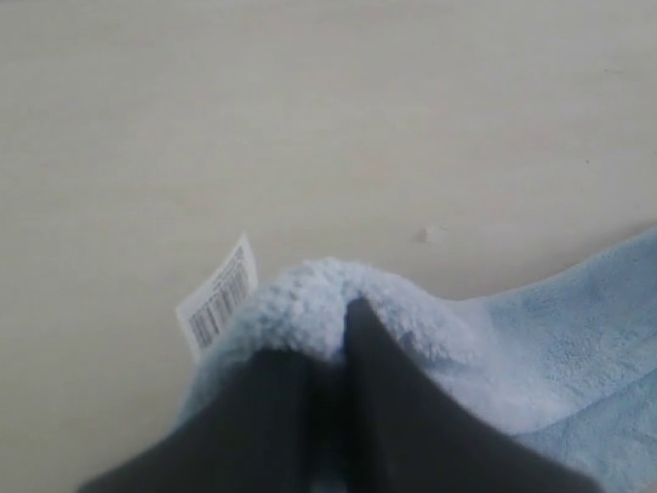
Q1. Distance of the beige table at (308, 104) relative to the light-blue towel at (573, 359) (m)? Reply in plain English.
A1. Around 0.33 metres.

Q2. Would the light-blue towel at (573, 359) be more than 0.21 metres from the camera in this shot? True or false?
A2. True.

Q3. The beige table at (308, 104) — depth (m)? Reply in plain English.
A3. That's 0.58 metres.

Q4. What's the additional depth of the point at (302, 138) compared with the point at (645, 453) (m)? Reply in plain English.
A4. My estimate is 0.17 metres.

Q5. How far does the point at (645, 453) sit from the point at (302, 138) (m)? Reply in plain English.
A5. roughly 0.37 metres

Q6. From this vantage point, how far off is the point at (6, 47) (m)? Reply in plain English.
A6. Somewhere near 0.61 metres.

